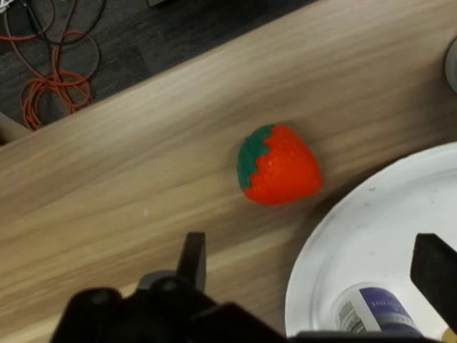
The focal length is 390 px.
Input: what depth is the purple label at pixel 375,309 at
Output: 23.8 cm
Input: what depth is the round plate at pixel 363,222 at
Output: 24.5 cm
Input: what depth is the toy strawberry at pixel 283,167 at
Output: 20.4 cm
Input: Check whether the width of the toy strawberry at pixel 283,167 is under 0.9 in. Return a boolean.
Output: false
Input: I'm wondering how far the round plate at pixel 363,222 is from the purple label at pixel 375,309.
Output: 5.4 cm
